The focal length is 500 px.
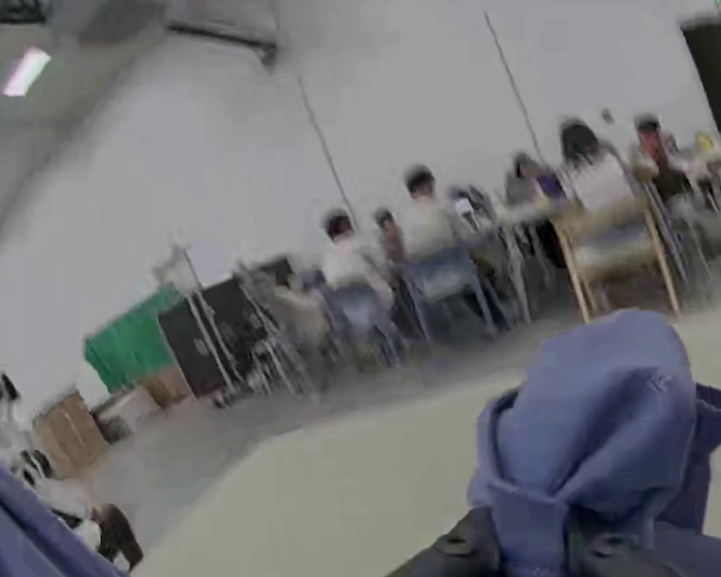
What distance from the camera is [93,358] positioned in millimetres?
9323

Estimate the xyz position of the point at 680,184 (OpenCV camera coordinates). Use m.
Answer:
(2.584, -0.921, 3.463)

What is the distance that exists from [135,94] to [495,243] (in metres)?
7.322

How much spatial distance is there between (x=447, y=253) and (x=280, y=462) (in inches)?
76.34

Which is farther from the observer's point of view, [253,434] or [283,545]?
[253,434]

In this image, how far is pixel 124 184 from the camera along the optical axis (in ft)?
28.136

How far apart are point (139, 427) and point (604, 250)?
23.429 ft

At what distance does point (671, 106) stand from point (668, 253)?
10.211 feet

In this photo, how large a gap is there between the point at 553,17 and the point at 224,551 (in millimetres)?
6054

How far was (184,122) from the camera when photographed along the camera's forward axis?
7.667 meters

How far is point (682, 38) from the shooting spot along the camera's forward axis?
4459 mm

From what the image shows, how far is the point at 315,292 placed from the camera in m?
4.553

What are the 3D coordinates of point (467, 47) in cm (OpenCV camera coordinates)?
(114.6, -296.2, 559.4)

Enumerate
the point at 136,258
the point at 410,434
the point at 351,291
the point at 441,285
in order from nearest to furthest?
the point at 410,434 < the point at 441,285 < the point at 351,291 < the point at 136,258

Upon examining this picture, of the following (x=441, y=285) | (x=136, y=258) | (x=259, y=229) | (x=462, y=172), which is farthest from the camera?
(x=136, y=258)

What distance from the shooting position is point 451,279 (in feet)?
10.563

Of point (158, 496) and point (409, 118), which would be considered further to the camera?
point (409, 118)

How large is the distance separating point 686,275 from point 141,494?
4678 millimetres

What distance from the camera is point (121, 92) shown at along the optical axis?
8.133 meters

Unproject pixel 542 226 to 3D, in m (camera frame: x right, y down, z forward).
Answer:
(1.604, -0.568, 4.230)

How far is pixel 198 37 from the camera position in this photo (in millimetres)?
5173

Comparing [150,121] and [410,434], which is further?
[150,121]

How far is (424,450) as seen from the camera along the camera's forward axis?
3.823 feet
